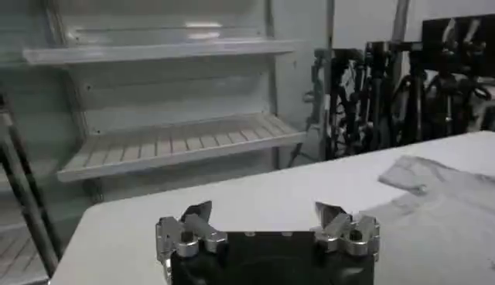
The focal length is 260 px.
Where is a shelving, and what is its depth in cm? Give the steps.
Position in the image: (114, 153)
Edge pixels: (70, 160), (290, 127)
Size in pixels = √((290 - 70)² + (160 - 127)²) = 222 px
True size ≈ 87.8 cm
Depth = focal length · true size / size in pixels = 260 · 87.8 / 222 = 102.8 cm
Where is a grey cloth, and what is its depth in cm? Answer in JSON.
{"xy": [437, 245], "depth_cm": 38.1}
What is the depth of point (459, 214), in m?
0.447
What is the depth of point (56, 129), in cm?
92.0
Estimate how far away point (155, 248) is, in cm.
40.6
